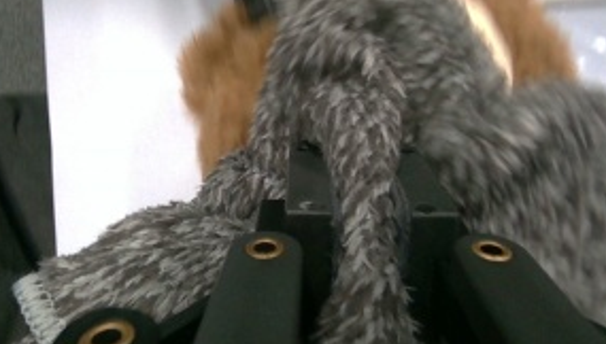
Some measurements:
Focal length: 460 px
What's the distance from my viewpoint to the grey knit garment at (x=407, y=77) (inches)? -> 4.1 in
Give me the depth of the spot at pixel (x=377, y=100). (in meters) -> 0.094 m
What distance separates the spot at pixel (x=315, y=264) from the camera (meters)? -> 0.078 m
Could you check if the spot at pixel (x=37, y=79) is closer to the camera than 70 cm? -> no
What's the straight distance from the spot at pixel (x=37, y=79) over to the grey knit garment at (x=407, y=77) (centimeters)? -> 116.0 cm
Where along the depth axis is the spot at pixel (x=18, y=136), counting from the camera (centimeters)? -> 33.5 cm
